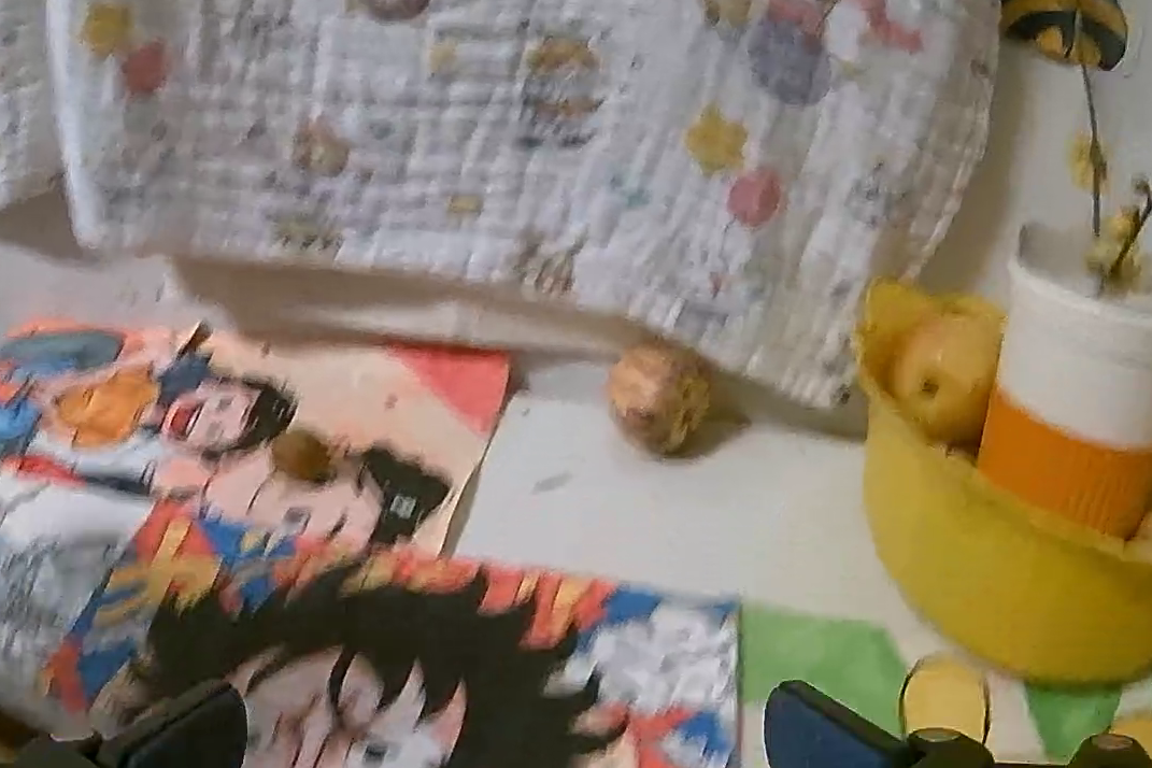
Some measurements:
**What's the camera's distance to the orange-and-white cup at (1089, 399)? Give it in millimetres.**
Around 226 millimetres.

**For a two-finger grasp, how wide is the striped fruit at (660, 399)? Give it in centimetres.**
My estimate is 5.5 centimetres.

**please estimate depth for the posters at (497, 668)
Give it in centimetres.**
That's 29.1 centimetres.

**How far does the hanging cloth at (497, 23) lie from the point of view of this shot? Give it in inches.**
It's about 12.7 inches away.

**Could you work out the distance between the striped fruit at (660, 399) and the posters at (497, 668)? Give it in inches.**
Roughly 6.5 inches.

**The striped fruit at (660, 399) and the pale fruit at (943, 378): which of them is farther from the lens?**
The striped fruit, it's more distant.

